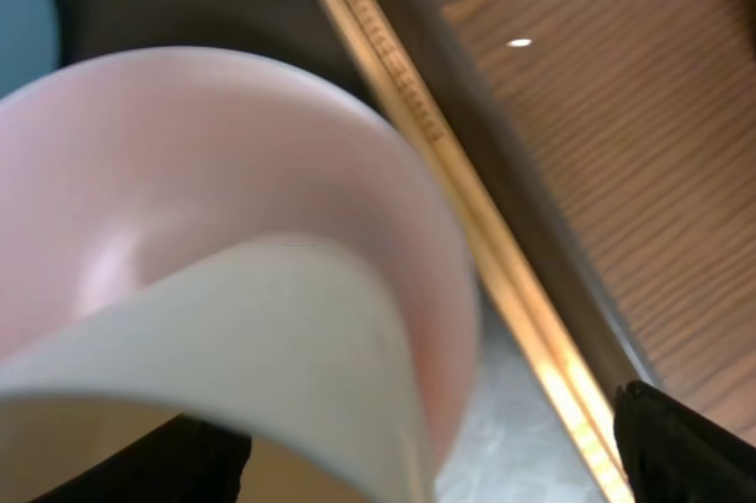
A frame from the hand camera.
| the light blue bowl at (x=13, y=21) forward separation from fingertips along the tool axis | 7.6 centimeters |
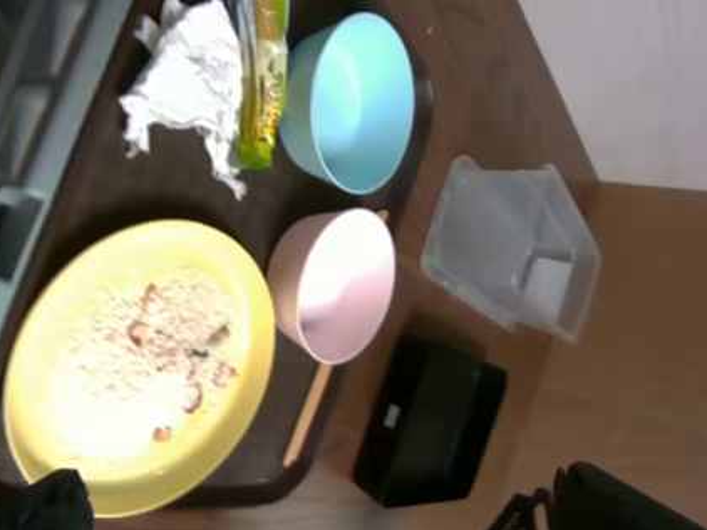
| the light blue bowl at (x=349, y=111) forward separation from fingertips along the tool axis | 38.7 centimeters |
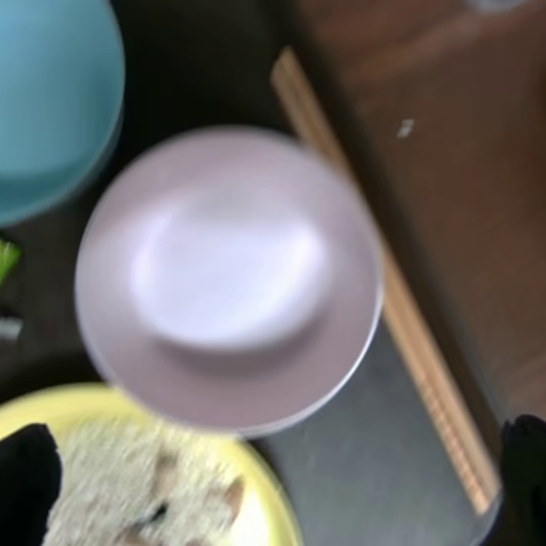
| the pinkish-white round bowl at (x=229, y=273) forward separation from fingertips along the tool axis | 14.2 centimeters |
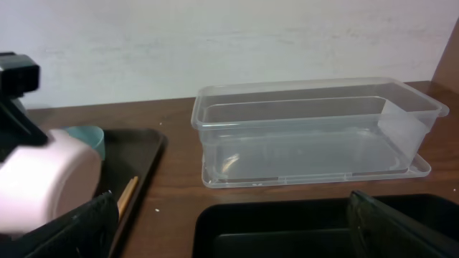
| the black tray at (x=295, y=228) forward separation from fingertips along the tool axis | 11.9 centimeters |
